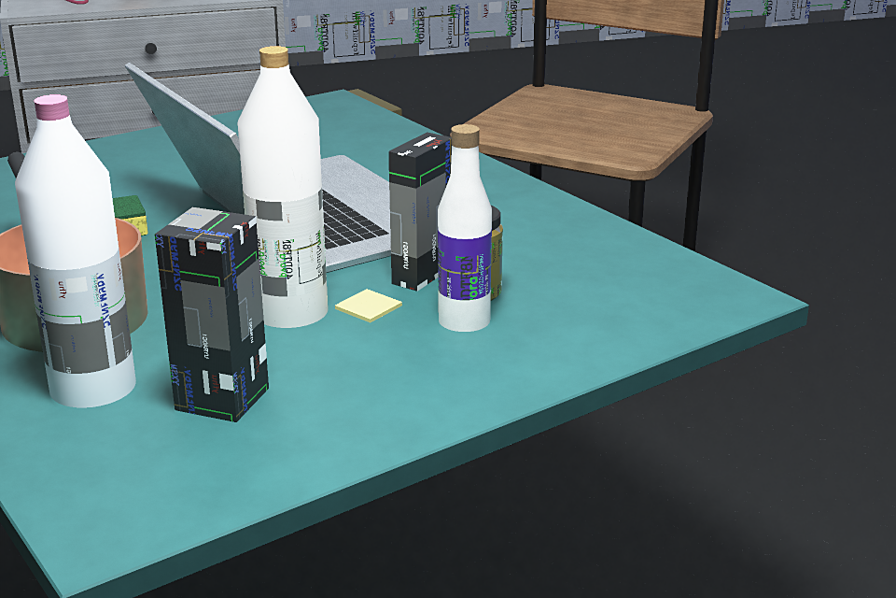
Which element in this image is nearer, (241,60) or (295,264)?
(295,264)

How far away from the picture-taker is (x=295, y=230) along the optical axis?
1.38 m

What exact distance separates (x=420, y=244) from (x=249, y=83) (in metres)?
1.32

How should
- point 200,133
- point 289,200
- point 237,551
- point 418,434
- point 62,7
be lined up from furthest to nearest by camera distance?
point 62,7 > point 200,133 > point 289,200 > point 418,434 > point 237,551

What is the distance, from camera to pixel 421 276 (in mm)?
1508

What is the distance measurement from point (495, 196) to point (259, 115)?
53.5cm

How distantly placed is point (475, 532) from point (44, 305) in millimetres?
1043

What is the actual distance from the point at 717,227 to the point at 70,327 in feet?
7.53

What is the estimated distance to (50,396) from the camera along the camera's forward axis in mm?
1290

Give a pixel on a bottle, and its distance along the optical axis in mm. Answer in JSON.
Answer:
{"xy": [74, 263], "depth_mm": 1200}

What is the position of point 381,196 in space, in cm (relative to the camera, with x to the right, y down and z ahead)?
(-9.4, -14.4, 175.4)

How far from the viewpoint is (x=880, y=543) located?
6.756ft

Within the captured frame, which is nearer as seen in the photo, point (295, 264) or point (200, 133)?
point (295, 264)

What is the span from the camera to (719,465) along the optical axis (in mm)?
2263

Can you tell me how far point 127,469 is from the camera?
1170mm

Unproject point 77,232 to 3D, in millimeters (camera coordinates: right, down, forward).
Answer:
(-353, -64, 1188)

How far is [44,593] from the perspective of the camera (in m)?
1.95

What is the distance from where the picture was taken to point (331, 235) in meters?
1.63
